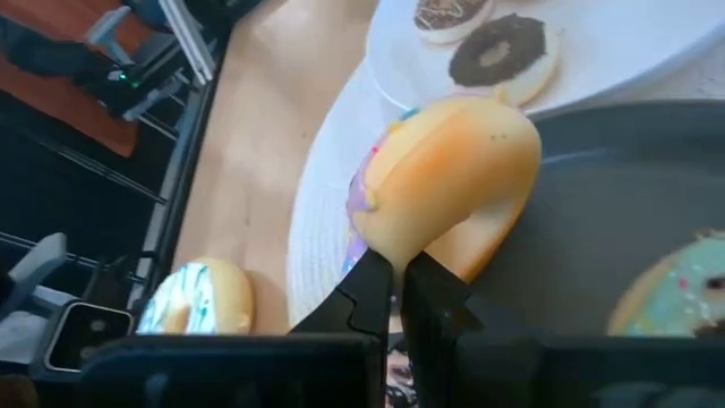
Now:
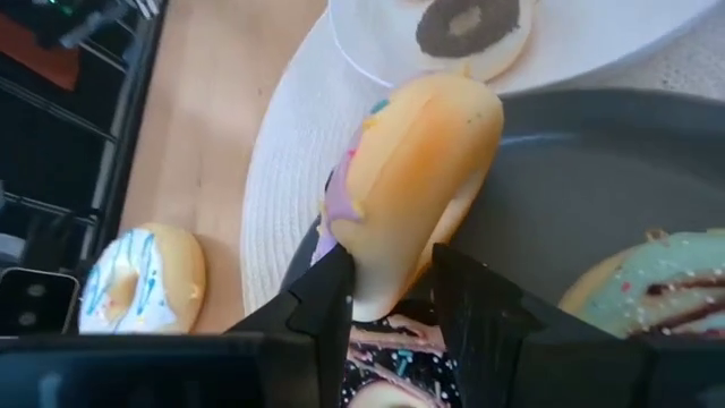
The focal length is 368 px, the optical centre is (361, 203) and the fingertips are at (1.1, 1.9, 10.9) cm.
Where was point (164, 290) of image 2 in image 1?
[215, 317]
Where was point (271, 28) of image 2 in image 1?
[312, 88]
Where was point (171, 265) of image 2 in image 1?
[222, 295]
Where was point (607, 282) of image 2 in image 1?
[663, 281]
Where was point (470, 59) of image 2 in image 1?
[501, 85]
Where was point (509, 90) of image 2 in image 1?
[539, 109]
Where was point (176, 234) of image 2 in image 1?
[227, 267]
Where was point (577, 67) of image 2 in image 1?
[606, 82]
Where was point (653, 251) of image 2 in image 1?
[707, 246]
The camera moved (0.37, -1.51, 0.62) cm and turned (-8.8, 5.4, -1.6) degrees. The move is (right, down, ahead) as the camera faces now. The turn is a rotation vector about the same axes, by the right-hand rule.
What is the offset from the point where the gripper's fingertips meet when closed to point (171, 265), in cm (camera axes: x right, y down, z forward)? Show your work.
Match in image 1: (222, 295)
Lens distortion: small
Corrected for the turn = (222, 295) rotated by (8.8, -5.4, 1.6) degrees = (183, 235)
Parallax in y = 235 − 265 = -30 px
Pixels from centre = 235 − 203 = 32 px
Depth = (focal length × move down − pixels from centre × move ahead) / parallax = (368 × (-1.51) − 32 × 0.62) / (-30) = (-555.68 − 19.84) / (-30) = -575.52 / (-30) = 19.2 cm
Right of the camera = (x − centre x) × depth / focal length = (171 − 361) × 19.2 / 368 = -9.9 cm
Down from the camera = (y − centre y) × depth / focal length = (265 − 203) × 19.2 / 368 = 3.2 cm
Offset = (right, down, depth) − fingertips = (-9.9, 3.2, 19.2) − (1.1, 1.9, 10.9) = (-11.0, 1.3, 8.3) cm
Between the fingers? no
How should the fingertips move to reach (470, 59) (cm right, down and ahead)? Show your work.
Match in image 1: (501, 85)
Lens distortion: small
Corrected for the turn = (501, 85) rotated by (8.8, -5.4, 1.6) degrees = (474, 28)
Parallax in y = 28 − 59 = -31 px
Pixels from centre = 28 − 203 = -175 px
Depth = (focal length × move down − pixels from centre × move ahead) / parallax = (368 × (-1.51) − (-175) × 0.62) / (-31) = (-555.68 − (-108.5)) / (-31) = -447.18 / (-31) = 14.4 cm
Right of the camera = (x − centre x) × depth / focal length = (470 − 361) × 14.4 / 368 = 4.3 cm
Down from the camera = (y − centre y) × depth / focal length = (59 − 203) × 14.4 / 368 = -5.6 cm
Offset = (right, down, depth) − fingertips = (4.3, -5.6, 14.4) − (1.1, 1.9, 10.9) = (3.2, -7.5, 3.5) cm
Between the fingers? no
